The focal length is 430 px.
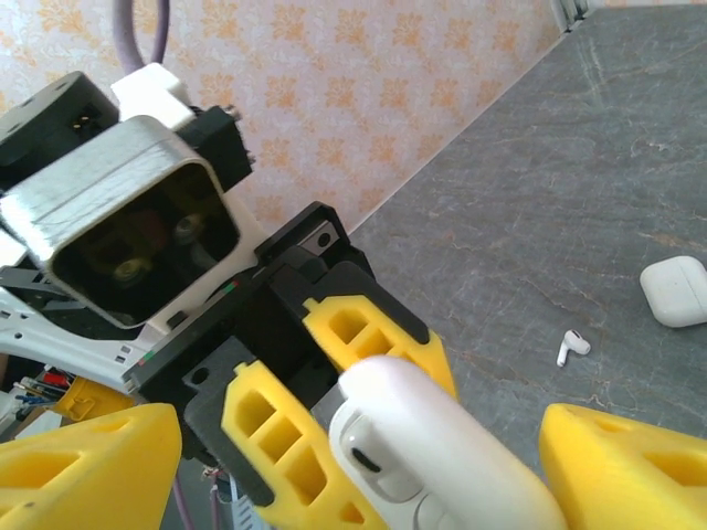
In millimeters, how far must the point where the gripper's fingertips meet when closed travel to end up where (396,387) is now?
11

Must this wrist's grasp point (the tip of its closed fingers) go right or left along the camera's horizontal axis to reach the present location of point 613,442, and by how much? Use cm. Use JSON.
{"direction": "right", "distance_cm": 4.3}

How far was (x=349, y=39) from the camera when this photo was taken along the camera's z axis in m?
0.658

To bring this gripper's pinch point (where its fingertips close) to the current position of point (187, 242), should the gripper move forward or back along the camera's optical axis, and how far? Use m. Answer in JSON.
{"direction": "forward", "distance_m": 0.025}

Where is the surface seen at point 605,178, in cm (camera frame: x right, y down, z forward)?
(27.1, -9.1, 46.8)

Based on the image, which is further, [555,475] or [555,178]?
[555,178]

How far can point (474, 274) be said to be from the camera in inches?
19.64

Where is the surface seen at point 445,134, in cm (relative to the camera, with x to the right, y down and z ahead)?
(16.1, -23.3, 78.8)

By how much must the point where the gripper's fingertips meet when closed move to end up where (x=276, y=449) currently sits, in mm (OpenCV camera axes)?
(-23, 16, 24)

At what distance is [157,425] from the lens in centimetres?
8.5

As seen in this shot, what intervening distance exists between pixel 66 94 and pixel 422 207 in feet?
1.716

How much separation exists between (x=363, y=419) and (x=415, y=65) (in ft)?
2.349

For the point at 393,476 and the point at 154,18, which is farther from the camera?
the point at 154,18

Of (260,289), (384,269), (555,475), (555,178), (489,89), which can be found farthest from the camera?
(489,89)

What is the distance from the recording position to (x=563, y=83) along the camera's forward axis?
0.615 metres

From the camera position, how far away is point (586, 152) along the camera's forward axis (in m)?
0.508

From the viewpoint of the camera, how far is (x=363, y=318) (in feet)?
0.440

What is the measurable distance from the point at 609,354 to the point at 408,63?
0.549 meters

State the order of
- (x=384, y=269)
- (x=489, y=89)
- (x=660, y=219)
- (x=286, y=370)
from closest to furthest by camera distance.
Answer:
(x=286, y=370) < (x=660, y=219) < (x=384, y=269) < (x=489, y=89)

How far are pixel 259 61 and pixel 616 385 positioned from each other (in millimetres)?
600

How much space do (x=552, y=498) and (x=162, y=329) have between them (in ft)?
0.410

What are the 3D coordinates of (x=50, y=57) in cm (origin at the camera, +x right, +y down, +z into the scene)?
(-33.6, -22.2, 46.7)

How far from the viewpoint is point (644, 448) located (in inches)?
2.76

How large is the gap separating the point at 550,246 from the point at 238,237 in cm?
40.7

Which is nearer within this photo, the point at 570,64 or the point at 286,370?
the point at 286,370

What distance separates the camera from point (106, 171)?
0.326 ft

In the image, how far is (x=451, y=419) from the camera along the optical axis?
0.294 ft
